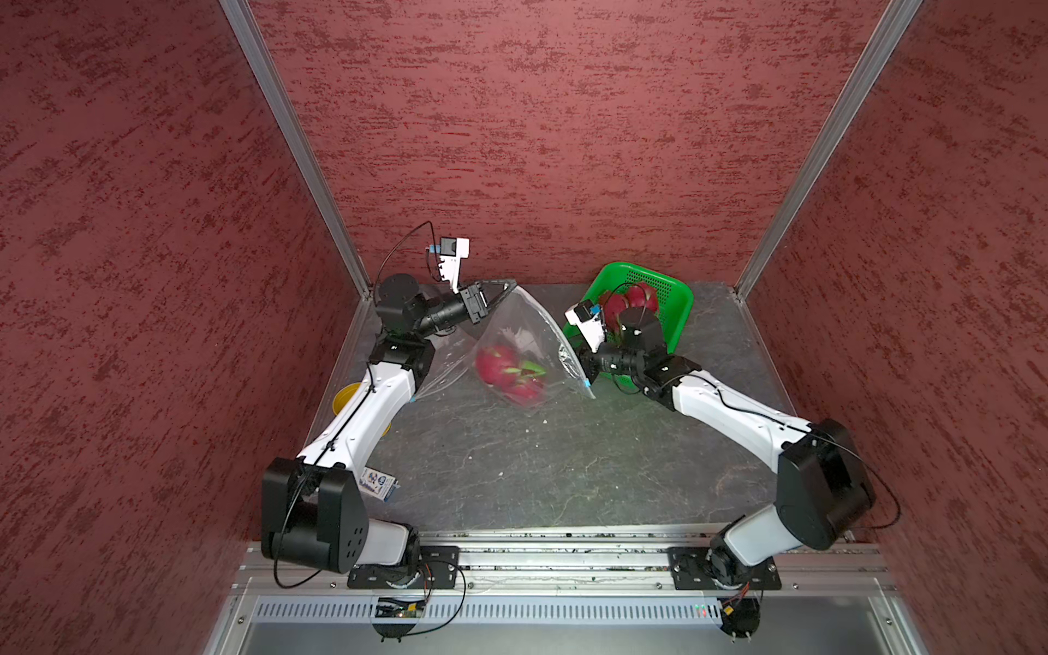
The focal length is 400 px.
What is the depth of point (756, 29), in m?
0.745
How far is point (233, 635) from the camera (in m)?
0.699
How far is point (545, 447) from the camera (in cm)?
91.2
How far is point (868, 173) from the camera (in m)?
0.805
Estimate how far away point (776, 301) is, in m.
1.106
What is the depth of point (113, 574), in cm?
52.6
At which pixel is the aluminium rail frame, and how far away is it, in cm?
(617, 574), 75.4 cm
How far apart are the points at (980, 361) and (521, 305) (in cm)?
71.8
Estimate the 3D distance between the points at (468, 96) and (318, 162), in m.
0.412
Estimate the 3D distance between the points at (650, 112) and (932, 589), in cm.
102.4
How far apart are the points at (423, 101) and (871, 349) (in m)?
1.054
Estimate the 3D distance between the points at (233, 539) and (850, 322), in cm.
130.9
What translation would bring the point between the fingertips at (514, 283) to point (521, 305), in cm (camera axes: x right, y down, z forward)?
1.2, 3.8, 2.3
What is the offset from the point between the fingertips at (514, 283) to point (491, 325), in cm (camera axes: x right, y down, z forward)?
-4.9, 7.4, 7.3
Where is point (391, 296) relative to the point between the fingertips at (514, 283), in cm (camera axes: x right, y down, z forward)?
-17.0, 3.3, -12.7
